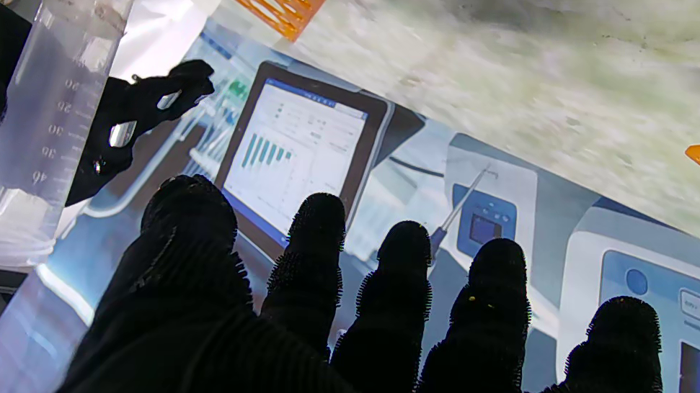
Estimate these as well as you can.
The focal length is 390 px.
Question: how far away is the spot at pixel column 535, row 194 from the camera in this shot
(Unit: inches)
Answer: 22.1

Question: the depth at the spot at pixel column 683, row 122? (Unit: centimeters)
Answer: 20.8

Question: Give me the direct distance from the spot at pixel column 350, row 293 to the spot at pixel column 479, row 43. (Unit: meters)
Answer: 0.476

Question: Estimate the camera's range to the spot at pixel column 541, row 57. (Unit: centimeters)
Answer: 23.6

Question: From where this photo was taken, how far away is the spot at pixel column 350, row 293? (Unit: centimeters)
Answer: 65.3

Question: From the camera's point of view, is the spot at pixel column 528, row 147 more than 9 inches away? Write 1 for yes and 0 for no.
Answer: 1

